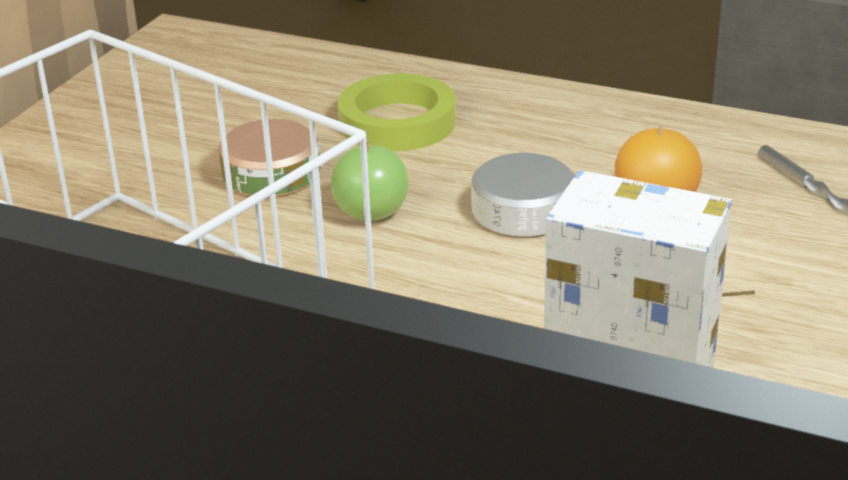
1. Between the box @ <637, 266> and the can @ <252, 155>, how far is it, in metres?
I get 0.443 m.
2. What's the straight distance from point <540, 174> over to point <795, 325>, in metres?
Around 0.242 m, point to point.
3. is the can @ <252, 155> closer than 3 m to the camera
Write 1 for yes and 0 for no.
1
